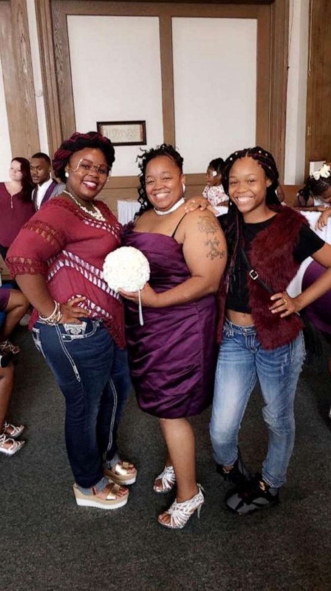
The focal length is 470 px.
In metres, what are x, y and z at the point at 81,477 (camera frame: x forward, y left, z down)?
(2.04, 0.36, 0.79)

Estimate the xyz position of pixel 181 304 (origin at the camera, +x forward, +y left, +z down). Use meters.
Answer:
(1.71, -0.06, 0.03)

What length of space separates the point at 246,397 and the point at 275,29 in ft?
17.1

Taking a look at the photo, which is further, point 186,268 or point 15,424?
point 15,424

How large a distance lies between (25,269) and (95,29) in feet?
15.4

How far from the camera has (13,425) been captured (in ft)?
9.20

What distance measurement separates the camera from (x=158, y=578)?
1717 millimetres

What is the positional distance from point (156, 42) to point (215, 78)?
81cm

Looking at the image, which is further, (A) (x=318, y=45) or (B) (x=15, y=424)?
(A) (x=318, y=45)

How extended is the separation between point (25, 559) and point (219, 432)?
2.95ft

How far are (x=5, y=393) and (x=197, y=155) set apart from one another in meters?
4.20

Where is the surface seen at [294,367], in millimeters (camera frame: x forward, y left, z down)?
(1788, -492, 273)

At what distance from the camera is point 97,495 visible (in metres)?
2.09

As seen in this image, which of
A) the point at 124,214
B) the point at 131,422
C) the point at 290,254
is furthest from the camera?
the point at 124,214

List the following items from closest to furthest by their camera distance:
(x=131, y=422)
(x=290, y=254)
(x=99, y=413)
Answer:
1. (x=290, y=254)
2. (x=99, y=413)
3. (x=131, y=422)

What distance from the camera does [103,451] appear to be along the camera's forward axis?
2.25 meters

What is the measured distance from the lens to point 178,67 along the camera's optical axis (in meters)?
5.55

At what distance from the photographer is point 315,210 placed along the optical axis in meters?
3.57

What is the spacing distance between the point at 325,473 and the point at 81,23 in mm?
5172

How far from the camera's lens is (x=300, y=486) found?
2193 mm

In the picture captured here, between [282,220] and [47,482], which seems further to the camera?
[47,482]

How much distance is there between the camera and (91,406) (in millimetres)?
1899

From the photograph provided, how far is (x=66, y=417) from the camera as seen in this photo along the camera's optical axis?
191cm
